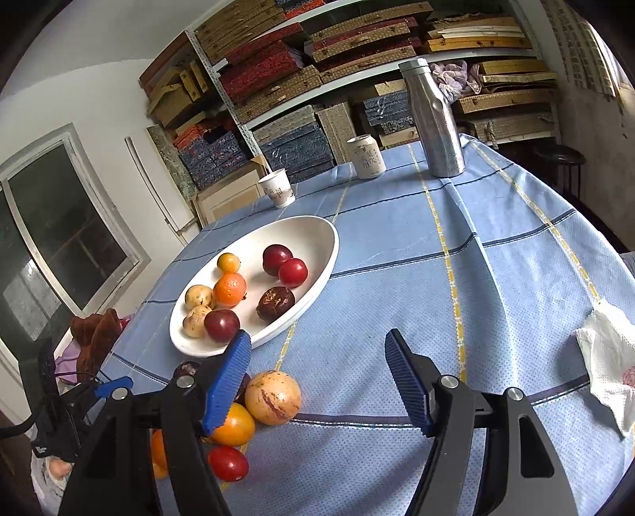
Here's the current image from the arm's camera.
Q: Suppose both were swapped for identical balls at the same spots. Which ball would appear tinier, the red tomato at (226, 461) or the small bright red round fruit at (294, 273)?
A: the small bright red round fruit
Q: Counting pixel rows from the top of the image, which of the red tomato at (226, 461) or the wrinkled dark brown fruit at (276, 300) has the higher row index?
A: the red tomato
